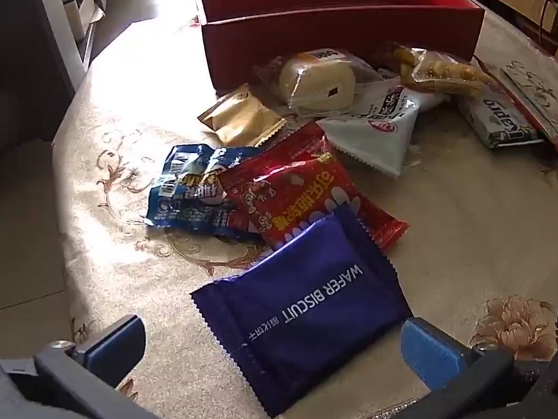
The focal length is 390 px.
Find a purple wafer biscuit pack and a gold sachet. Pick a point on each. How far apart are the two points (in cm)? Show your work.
Purple wafer biscuit pack: at (307, 310), depth ≈ 19.4 cm
Gold sachet: at (242, 116), depth ≈ 27.8 cm
Gap across the image ≈ 12.9 cm
Depth gap = 27.8 - 19.4 = 8.4 cm
Distance = √(gap across the image² + depth gap²) = √(12.9² + 8.4²) = 15.4 cm
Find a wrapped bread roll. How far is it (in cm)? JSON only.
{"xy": [316, 79], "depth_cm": 25.9}
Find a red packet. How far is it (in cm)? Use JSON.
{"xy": [296, 190], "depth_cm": 22.9}
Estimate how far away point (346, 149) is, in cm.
25.0
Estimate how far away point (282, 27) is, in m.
0.294
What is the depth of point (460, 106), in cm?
30.4
